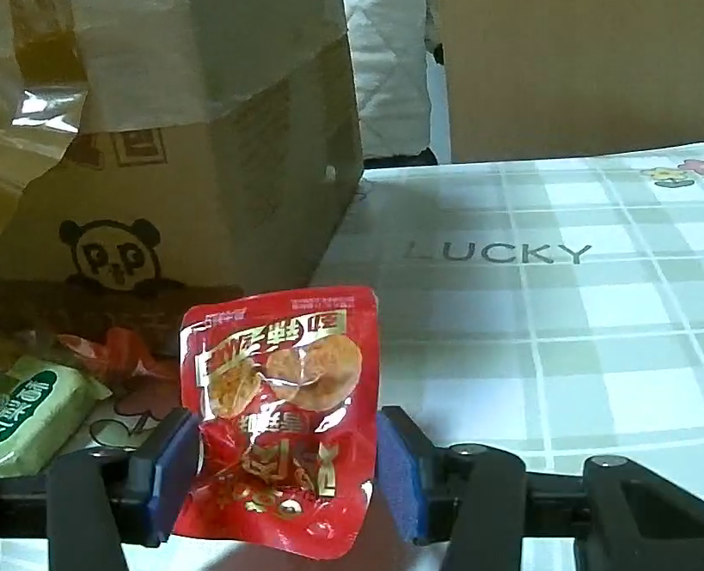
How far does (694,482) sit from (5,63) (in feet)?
0.896

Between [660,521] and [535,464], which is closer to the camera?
[660,521]

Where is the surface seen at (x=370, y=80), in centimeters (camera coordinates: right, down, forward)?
(2.5, -25.3, 76.9)

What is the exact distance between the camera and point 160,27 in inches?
7.32

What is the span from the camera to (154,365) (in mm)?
225

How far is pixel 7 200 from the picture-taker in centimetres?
17.5

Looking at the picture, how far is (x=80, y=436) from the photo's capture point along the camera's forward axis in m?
0.223

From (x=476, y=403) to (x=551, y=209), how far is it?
16.7 cm

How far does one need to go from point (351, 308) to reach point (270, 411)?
0.029 meters

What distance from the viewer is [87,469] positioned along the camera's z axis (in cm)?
8.6

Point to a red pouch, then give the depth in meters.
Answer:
(277,410), 0.135 meters

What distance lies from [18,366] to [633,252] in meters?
0.285

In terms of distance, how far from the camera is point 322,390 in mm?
136

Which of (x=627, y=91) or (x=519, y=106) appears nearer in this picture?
(x=627, y=91)

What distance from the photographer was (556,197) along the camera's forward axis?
1.196ft

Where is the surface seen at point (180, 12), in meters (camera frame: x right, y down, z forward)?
(-0.052, -0.086, 0.183)

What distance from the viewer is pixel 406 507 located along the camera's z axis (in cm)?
10.2

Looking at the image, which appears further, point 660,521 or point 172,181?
point 172,181
